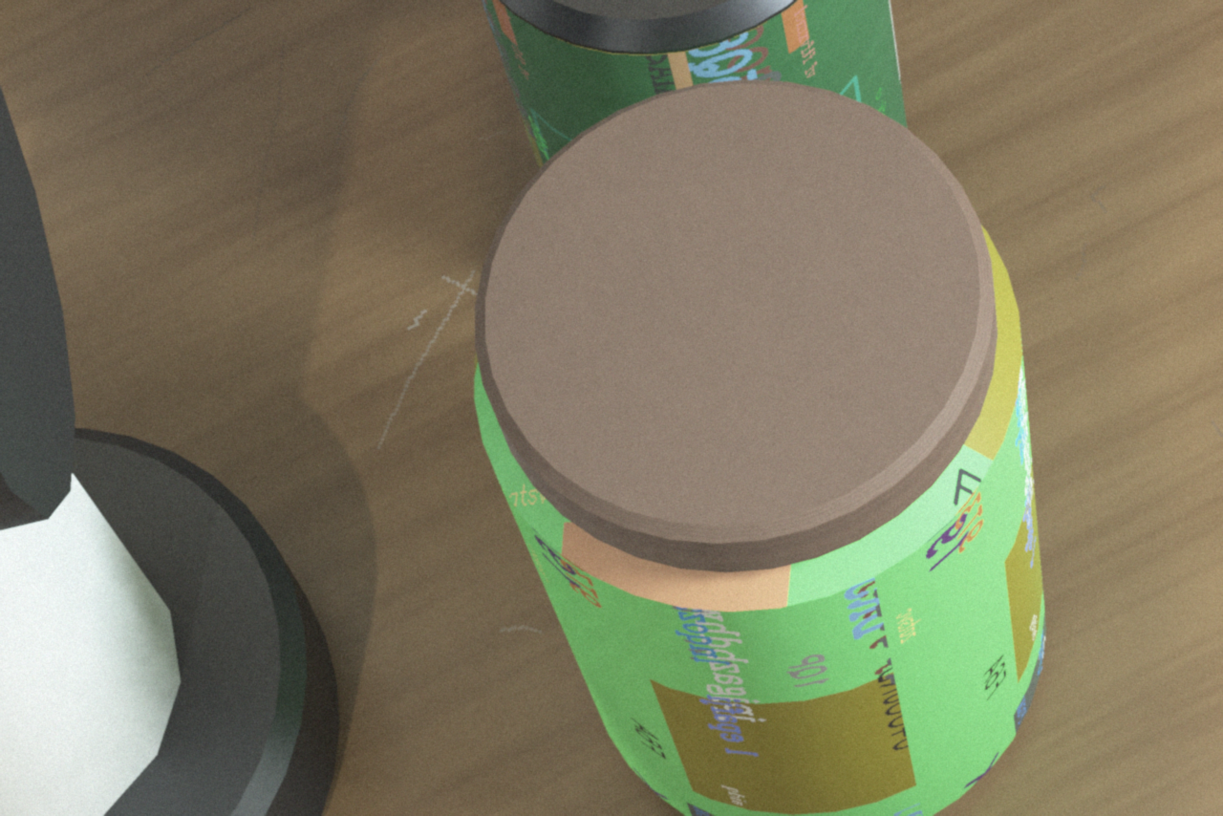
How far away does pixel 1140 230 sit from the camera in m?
0.652

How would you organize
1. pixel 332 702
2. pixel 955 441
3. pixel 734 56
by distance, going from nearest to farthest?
pixel 955 441 → pixel 734 56 → pixel 332 702

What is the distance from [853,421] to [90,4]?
11.34 inches

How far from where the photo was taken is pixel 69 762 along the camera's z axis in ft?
1.874

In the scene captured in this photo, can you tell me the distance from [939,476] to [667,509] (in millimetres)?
43

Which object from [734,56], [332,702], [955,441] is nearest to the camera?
[955,441]

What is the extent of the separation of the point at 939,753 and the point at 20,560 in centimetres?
16.5

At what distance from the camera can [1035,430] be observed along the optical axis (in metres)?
0.636

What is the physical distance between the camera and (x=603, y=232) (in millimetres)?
508

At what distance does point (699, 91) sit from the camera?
51.7 centimetres

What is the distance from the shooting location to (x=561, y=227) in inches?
20.06

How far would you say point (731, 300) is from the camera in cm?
49.9

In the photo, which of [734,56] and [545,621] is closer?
[734,56]

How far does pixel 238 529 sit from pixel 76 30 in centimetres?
15.2

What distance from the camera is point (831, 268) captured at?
19.65 inches

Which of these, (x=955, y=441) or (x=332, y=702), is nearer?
(x=955, y=441)

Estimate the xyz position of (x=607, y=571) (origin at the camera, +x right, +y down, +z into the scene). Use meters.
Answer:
(-0.001, 0.025, 0.503)

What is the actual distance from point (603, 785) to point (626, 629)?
104mm

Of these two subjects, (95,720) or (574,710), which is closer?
(95,720)

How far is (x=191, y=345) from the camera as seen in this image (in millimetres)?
674

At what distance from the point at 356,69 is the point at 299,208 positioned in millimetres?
35

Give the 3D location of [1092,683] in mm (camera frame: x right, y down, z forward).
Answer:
(90, 52, 612)

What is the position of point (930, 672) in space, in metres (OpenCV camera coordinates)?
(0.053, 0.044, 0.541)
